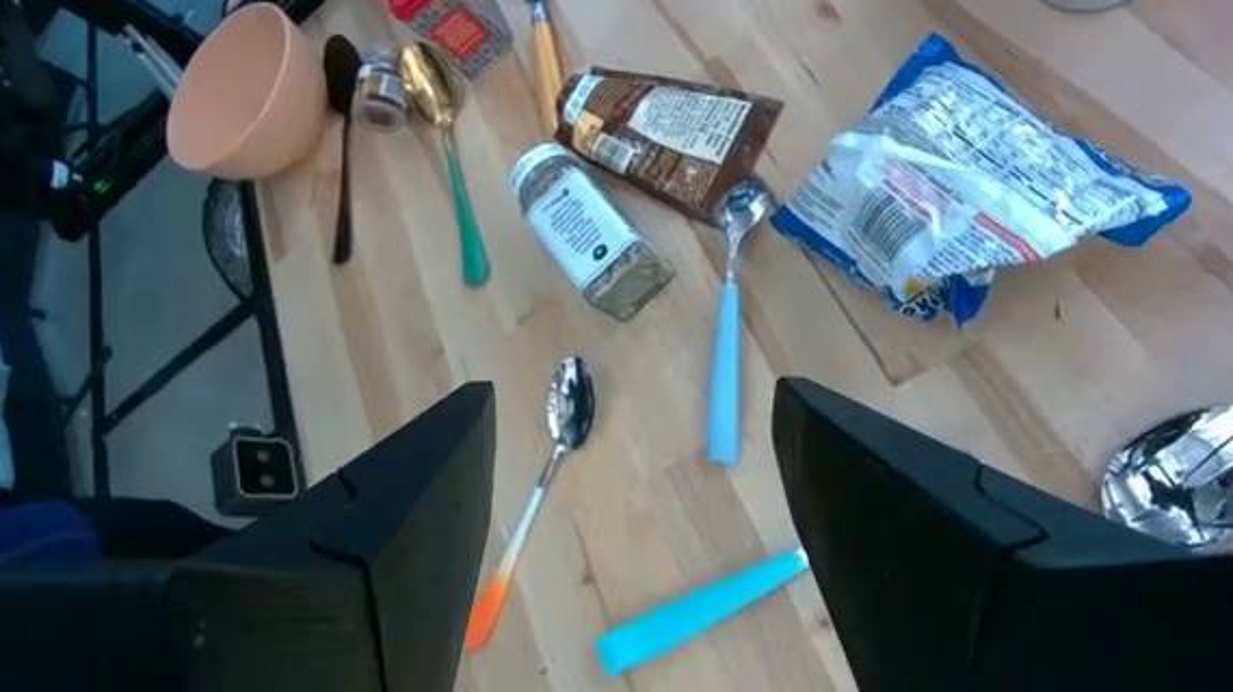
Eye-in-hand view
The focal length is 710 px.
> Asked which side of the jar at [617, 271] the teal-handled metal spoon at [429, 78] is on, which answer would be a lie, left or right?
right
> When handing tools across in bottom-to-top image order, which of the jar at [617, 271] or the teal-handled metal spoon at [429, 78] passes over last?
the teal-handled metal spoon
> Suppose the jar at [617, 271] and the teal-handled metal spoon at [429, 78] trade spots. Would the jar at [617, 271] then be the one farther left in the image?
yes
> With y measured upward from the image's bottom edge, which of the jar at [617, 271] or the teal-handled metal spoon at [429, 78] comes first when sorting by y ascending?
the jar
